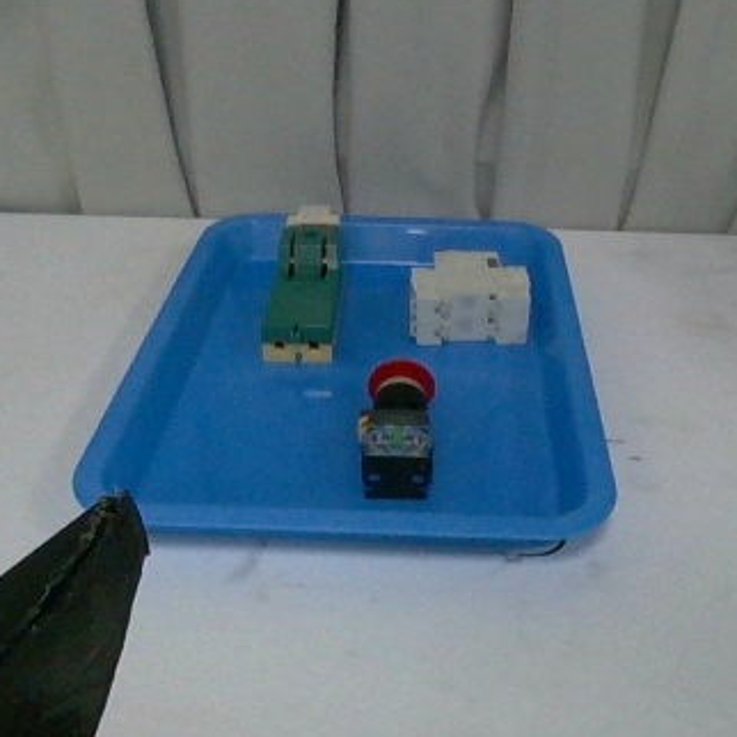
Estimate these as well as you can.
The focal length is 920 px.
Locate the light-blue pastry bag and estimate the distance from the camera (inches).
I'd need a view that shows the light-blue pastry bag, and this one doesn't.
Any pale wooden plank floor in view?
No.
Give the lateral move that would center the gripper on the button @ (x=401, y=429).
Left by 0.6 inches.
